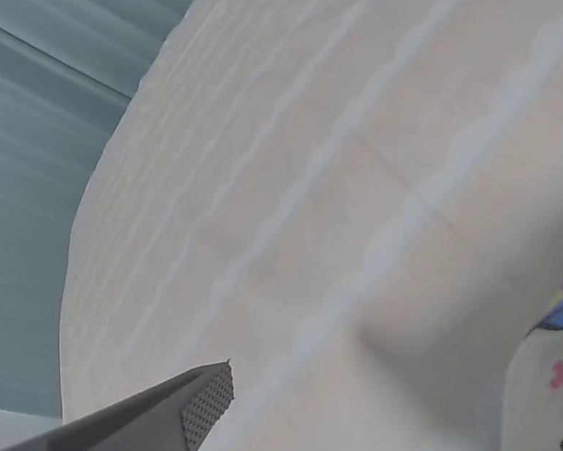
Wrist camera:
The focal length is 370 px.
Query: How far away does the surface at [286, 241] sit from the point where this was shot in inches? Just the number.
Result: 8.4
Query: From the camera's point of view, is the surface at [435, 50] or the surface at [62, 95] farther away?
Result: surface at [62, 95]
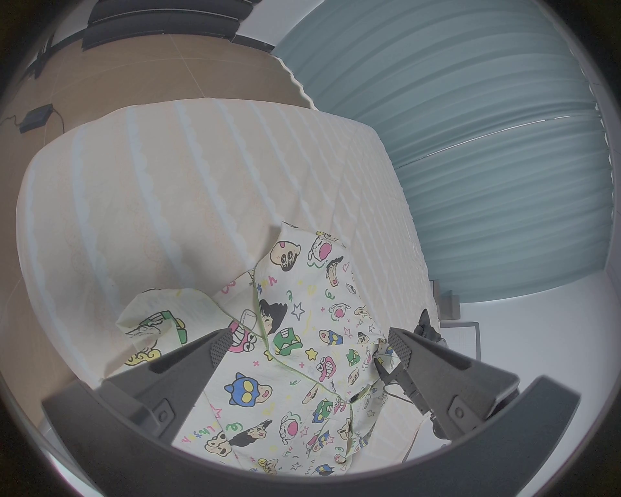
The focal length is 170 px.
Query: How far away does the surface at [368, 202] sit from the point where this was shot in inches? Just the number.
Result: 21.4
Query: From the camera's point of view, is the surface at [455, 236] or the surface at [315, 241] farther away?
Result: surface at [455, 236]
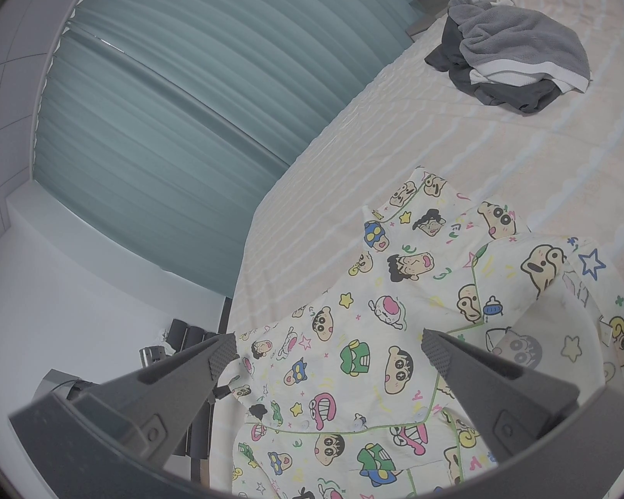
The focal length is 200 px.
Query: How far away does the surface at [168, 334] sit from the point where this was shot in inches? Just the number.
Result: 64.2
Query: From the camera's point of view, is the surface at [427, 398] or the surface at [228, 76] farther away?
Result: surface at [228, 76]
